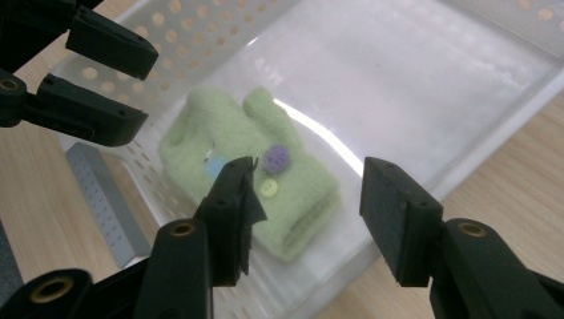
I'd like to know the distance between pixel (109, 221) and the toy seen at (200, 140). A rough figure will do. 65 millimeters
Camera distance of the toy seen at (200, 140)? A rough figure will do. 176 millimeters
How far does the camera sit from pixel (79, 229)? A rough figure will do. 239 millimeters
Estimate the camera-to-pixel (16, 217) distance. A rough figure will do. 260 millimeters
